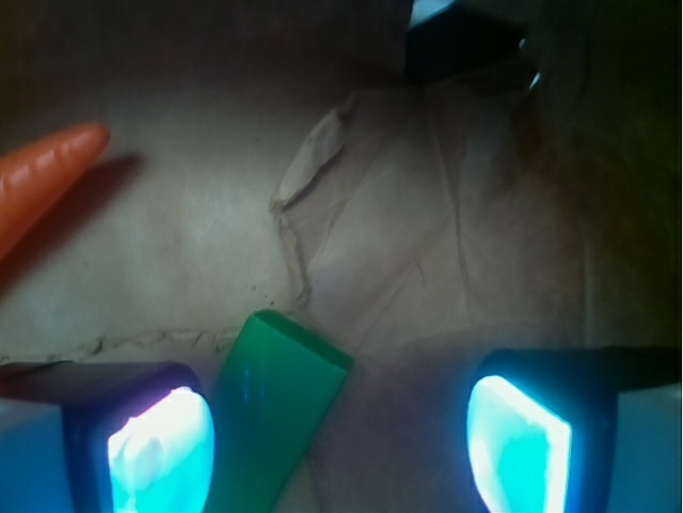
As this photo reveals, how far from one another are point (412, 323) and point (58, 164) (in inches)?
4.12

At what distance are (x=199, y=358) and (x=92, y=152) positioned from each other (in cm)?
6.3

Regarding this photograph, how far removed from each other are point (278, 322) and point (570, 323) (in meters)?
0.083

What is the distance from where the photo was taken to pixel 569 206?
92 millimetres

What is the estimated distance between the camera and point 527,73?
0.086m

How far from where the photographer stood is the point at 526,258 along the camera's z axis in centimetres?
9.9

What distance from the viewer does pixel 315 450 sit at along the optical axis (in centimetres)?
10.5

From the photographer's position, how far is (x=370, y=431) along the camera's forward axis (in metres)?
0.107

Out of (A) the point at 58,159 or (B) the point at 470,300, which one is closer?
(A) the point at 58,159

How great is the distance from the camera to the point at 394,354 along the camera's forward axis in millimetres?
109

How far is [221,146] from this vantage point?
0.343 feet

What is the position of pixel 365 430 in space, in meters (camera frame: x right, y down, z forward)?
(0.013, 0.052, 0.107)

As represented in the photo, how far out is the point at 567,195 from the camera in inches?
3.62

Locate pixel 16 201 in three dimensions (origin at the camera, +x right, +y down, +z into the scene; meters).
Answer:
(-0.074, -0.014, 0.078)

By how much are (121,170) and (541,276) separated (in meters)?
0.127

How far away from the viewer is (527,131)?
0.289ft

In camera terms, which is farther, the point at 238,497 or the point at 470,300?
the point at 470,300

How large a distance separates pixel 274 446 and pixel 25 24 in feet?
0.417

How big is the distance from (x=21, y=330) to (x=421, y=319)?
121 mm

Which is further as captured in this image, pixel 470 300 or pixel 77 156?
pixel 470 300

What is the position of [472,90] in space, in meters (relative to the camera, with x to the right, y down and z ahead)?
(0.040, -0.047, 0.093)
